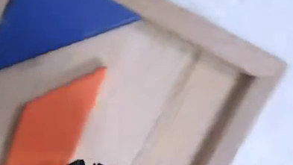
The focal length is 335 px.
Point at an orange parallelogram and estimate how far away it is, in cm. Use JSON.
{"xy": [47, 131], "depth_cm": 14.6}
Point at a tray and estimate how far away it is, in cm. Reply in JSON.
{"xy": [207, 131], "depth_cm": 15.0}
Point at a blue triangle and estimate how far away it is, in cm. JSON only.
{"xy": [51, 15], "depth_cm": 13.5}
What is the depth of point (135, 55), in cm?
14.1
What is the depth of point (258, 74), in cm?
14.3
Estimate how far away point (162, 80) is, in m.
0.14
